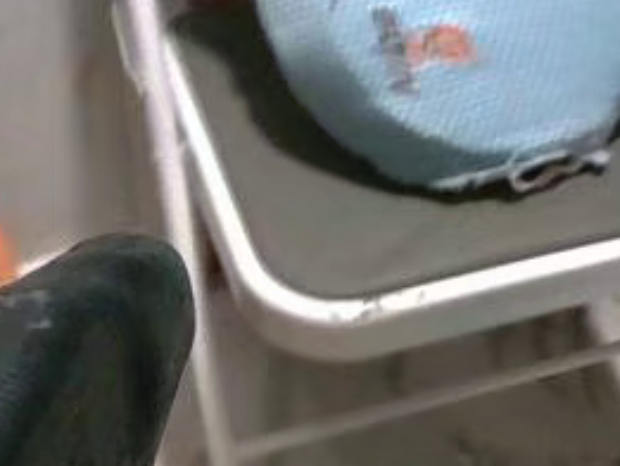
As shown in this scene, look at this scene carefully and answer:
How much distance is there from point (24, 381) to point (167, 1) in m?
0.863

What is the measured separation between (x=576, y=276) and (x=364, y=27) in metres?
0.217

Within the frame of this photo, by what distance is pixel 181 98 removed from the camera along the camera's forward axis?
719 mm

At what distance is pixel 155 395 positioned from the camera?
0.309 ft

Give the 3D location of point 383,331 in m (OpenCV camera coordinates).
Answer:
(0.048, 0.063, 0.613)

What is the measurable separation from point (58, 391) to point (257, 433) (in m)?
0.923

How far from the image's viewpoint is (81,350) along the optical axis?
7.6cm

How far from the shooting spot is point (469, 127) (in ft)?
2.089

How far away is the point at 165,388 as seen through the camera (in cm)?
9.8

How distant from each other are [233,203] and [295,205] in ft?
0.136

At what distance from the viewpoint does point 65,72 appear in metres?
0.943

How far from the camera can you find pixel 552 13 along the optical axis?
25.44 inches

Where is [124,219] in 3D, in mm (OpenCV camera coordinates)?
(-198, -14, 1079)

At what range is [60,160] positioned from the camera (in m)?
0.999

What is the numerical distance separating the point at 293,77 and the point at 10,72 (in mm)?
394

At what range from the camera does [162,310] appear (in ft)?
0.313

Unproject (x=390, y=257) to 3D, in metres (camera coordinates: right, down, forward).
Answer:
(0.054, 0.017, 0.629)
